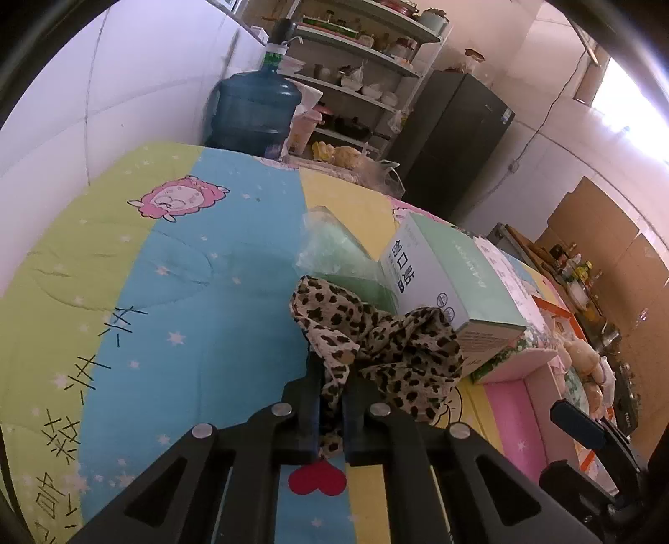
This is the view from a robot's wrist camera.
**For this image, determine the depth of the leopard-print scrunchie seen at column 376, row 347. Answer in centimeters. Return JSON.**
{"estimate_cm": 11.6}

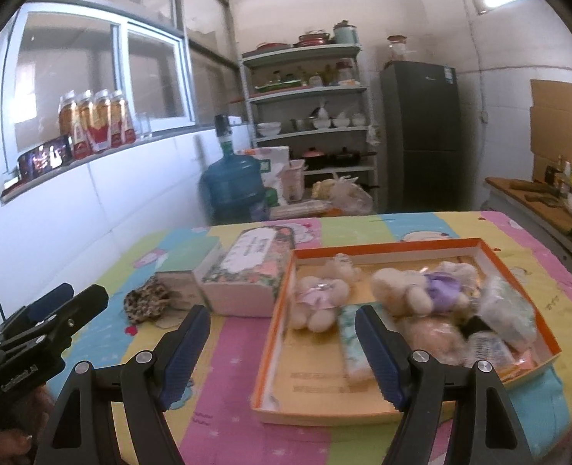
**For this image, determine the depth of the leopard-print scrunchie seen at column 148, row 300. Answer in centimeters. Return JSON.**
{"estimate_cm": 28.0}

